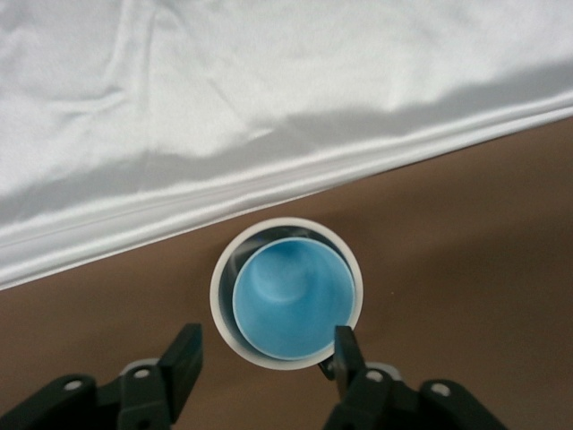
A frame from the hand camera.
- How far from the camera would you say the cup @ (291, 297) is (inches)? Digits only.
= 10.5
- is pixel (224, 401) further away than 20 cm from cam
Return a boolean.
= True
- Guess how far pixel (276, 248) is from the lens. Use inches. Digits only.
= 10.5
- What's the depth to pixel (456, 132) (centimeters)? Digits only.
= 30.0
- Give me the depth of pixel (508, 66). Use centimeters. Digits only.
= 30.2
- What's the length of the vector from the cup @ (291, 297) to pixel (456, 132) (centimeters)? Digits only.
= 20.0
